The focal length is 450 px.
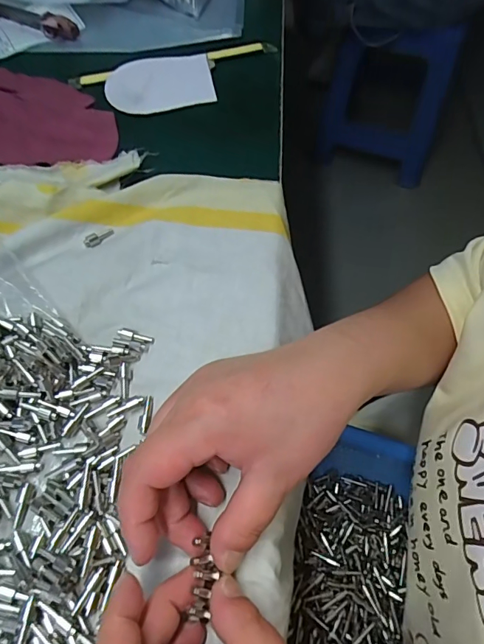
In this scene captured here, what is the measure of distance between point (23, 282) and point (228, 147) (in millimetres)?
205

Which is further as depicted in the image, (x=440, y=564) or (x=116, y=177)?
(x=116, y=177)

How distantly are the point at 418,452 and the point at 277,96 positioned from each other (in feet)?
1.074

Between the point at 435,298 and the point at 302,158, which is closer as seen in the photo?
the point at 435,298

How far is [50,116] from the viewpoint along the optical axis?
1.255 feet

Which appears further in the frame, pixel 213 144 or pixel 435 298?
pixel 213 144

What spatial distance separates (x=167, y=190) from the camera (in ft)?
1.121

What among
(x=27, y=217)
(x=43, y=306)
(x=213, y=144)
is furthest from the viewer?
(x=213, y=144)

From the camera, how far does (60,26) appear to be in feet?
1.476

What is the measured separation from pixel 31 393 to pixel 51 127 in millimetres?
241

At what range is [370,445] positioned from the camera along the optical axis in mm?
344

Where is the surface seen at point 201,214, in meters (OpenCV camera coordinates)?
(-0.030, -0.080, 0.336)

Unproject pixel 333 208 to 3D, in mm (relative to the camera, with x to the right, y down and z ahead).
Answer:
(331, -411, 1617)

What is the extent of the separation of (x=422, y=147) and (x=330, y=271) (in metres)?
0.582

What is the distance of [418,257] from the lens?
1.789m

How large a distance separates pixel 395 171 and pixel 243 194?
1300 millimetres

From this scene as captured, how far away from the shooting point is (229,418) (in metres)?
0.197

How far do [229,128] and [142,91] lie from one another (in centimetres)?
8.9

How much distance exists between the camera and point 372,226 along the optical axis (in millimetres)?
1670

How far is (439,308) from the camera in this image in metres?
0.294

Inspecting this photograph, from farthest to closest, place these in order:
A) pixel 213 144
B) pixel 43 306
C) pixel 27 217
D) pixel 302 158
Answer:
pixel 302 158 > pixel 213 144 > pixel 27 217 > pixel 43 306

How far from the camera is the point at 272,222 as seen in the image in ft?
1.097

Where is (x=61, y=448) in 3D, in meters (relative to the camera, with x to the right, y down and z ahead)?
(-0.102, 0.071, 0.253)
